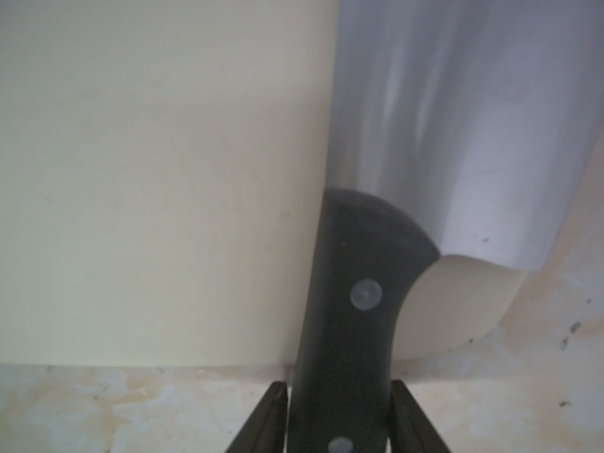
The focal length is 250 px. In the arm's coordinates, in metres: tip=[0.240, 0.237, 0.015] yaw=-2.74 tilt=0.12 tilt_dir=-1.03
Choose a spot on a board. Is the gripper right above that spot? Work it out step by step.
Board: pixel (154, 176)
Where the gripper would land: (338, 377)
Gap right in the picture ~ -0.050 m
Gap up in the picture ~ 0.069 m
Picture right, in the arm's axes = (cos(yaw), sin(yaw)) = (cos(-2.74), sin(-2.74)) = (-0.920, -0.391)
Picture up, in the arm's axes = (-sin(yaw), cos(yaw)) = (0.391, -0.920)
Move = gap right * picture right + gap up * picture up = -0.050 * (-0.920, -0.391) + 0.069 * (0.391, -0.920) = (0.073, -0.044) m
New position = tip + move = (0.240, 0.237) + (0.073, -0.044) = (0.313, 0.193) m
Distance to move = sqrt(0.073**2 + (-0.044)**2) = 0.085 m
Lined up (within 0.02 m)? 0.085 >= 0.02, so no
